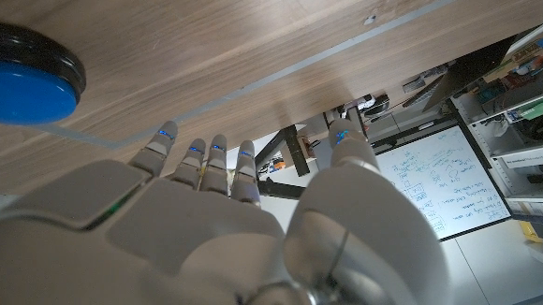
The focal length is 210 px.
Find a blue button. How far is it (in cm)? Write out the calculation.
Pixel: (13, 86)
Edges: (24, 27), (24, 124)
Size in pixels = 124 - 27 = 97 px
Actual size ~ 7.4 cm
Distance from the camera = focal length * actual size / size in pixels = 210 * 7.4 / 97 = 16.0 cm
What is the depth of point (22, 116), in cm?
16.9
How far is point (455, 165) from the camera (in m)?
1.640
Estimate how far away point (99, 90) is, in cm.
22.3
